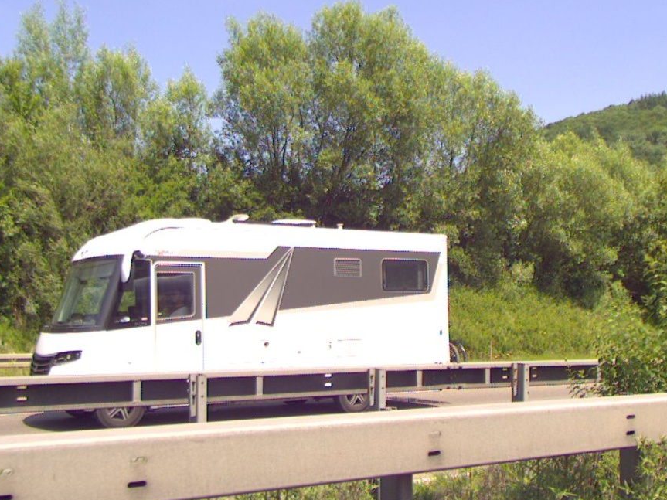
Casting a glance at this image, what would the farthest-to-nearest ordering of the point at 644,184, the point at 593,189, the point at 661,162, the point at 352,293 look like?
1. the point at 661,162
2. the point at 644,184
3. the point at 593,189
4. the point at 352,293

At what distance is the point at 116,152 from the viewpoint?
26303 mm

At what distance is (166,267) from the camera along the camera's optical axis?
505 inches

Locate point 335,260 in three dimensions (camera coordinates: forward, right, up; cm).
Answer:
(1243, 2, -17)

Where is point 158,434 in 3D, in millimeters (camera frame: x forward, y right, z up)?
(9105, -2155, -2179)

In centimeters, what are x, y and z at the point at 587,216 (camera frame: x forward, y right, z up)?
(4167, 1339, 163)

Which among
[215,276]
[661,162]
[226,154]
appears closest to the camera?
[215,276]

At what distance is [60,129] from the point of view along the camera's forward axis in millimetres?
23885

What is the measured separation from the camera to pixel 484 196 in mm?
37491

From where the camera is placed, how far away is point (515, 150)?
3458cm

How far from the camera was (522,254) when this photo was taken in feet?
127

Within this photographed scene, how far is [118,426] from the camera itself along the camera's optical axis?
972 cm

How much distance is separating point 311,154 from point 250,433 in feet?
79.1

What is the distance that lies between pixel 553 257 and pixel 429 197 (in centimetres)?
975

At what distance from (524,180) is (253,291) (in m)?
28.0

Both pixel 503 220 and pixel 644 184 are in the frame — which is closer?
pixel 503 220

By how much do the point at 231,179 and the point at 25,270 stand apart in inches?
343

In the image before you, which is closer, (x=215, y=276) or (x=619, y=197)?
(x=215, y=276)

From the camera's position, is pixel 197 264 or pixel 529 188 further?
pixel 529 188

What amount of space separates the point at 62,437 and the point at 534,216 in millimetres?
35822

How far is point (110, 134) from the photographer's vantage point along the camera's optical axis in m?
24.8

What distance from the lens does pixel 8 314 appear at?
2178 centimetres

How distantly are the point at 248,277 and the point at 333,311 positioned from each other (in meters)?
2.33
